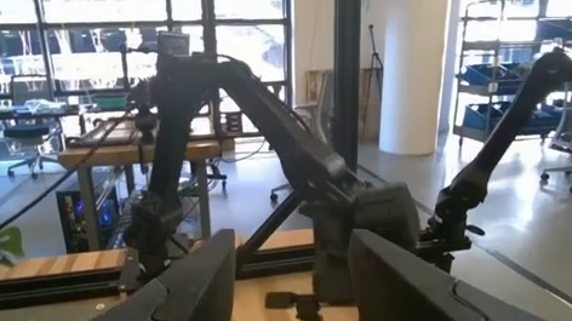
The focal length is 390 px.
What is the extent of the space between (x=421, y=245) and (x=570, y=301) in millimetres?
1866

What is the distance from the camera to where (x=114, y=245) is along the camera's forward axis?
2.179m

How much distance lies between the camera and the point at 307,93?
14.425 feet

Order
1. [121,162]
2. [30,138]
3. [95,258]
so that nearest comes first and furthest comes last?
[95,258] < [121,162] < [30,138]

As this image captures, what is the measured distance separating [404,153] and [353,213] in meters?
4.402

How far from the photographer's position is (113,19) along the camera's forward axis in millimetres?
3752

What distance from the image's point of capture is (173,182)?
0.641 m

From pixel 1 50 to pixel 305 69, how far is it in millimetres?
3011

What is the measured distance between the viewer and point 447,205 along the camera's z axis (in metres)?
0.818

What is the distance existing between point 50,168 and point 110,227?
202.1 cm

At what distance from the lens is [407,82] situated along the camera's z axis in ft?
14.517

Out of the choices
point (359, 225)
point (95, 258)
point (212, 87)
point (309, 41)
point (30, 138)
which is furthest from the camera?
point (309, 41)

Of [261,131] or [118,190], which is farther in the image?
[118,190]

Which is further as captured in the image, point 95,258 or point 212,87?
point 95,258

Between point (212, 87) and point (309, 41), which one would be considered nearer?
point (212, 87)

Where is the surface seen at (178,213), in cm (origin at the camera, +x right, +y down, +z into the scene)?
(-18.8, 9.3, 67.3)

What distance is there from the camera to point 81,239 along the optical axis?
2.311 m

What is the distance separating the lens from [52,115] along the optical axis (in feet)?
11.495

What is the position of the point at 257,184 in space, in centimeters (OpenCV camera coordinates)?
(-28.0, 23.5, 376.2)

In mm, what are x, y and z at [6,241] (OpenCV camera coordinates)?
(-380, 110, 503)

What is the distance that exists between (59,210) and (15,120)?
1761mm

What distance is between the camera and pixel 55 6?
144.09 inches

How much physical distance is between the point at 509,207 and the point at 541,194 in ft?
1.800
